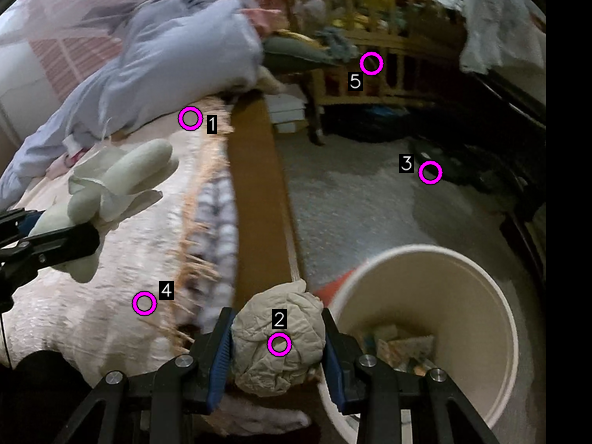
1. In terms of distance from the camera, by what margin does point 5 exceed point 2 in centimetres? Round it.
Around 69 centimetres
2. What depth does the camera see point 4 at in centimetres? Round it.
Around 18 centimetres
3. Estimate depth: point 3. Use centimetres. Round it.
Around 87 centimetres
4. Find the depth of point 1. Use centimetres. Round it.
Around 38 centimetres
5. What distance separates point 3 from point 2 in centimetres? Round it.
Around 108 centimetres
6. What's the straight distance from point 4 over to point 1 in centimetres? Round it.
Around 33 centimetres
